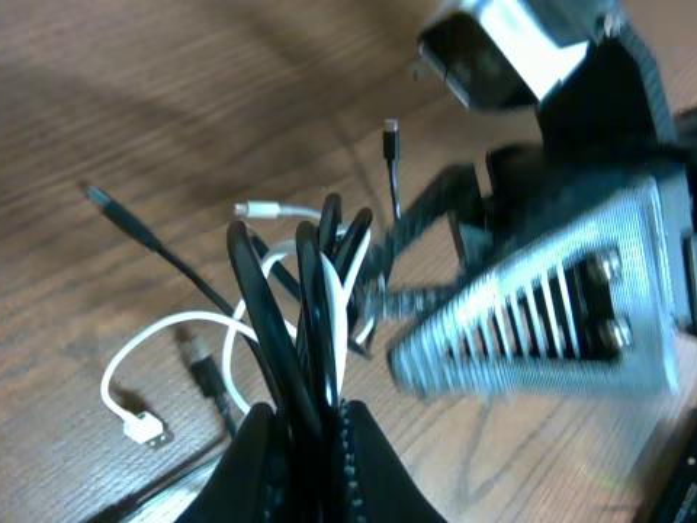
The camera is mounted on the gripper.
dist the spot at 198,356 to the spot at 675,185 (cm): 22
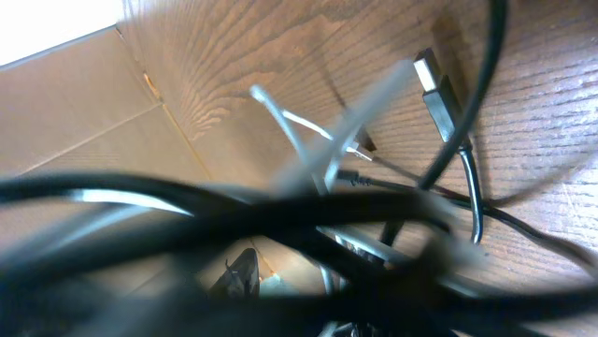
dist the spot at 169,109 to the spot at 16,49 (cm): 34
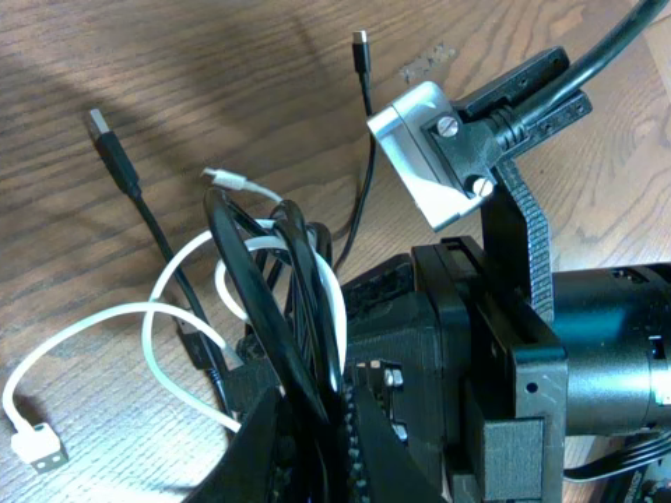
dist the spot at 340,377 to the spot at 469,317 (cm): 6
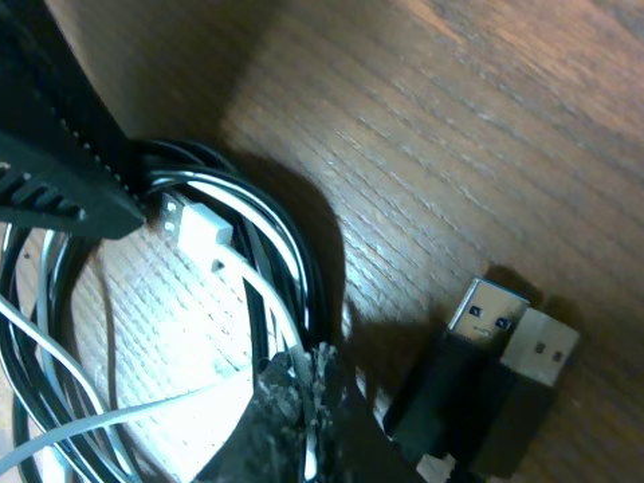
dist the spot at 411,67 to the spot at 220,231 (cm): 6
